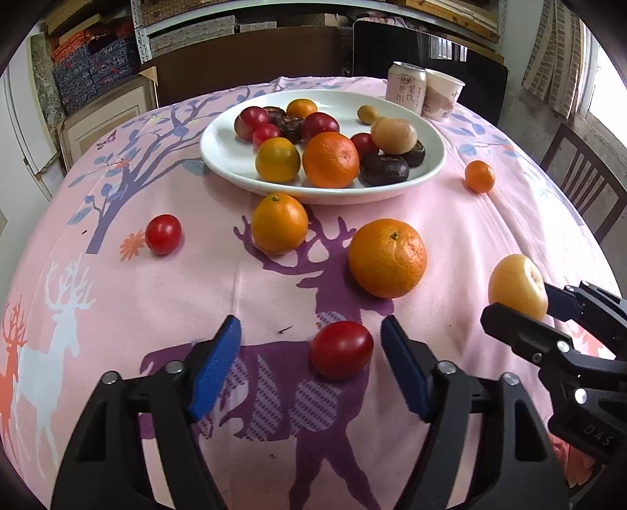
What's the minimum gripper opening that fits around the smaller orange (inches)?
1.4 inches
How far from the red tomato at (x=342, y=349) is the smaller orange at (x=279, y=223) (inches)?
3.1 inches
hey which is further back, the smaller orange or the red tomato
the smaller orange
camera to the white plate distance pls
[inches]
8.5 inches
